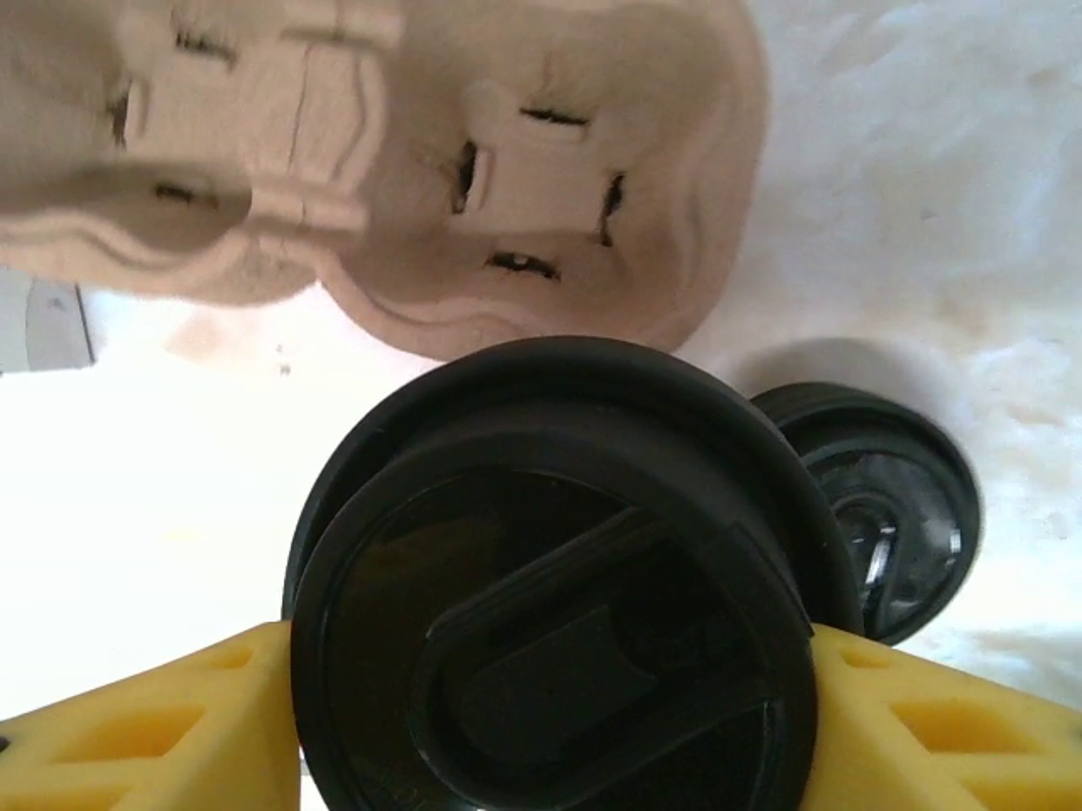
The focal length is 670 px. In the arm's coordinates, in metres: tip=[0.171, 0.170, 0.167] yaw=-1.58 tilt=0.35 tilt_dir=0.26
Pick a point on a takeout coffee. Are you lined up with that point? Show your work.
Takeout coffee: pixel (541, 625)
Where the gripper would land: (545, 663)
Offset right in the image ≈ 0.000 m
Offset up in the image ≈ 0.010 m
Image right, in the arm's axes = (cos(yaw), sin(yaw)) = (cos(-1.58), sin(-1.58)) = (-0.009, -1.000)
Image up, in the arm's axes = (-sin(yaw), cos(yaw)) = (1.000, -0.009)
Move = offset right · image right + offset up · image up = 0.000 · (-0.009, -1.000) + 0.010 · (1.000, -0.009) = (0.010, 0.000) m
Target = tip + move = (0.171, 0.170) + (0.010, 0.000) = (0.181, 0.170) m
Distance to move = √(0.010² + 0.000²) = 0.010 m
Lined up (within 0.02 m)? 0.010 < 0.02, so yes
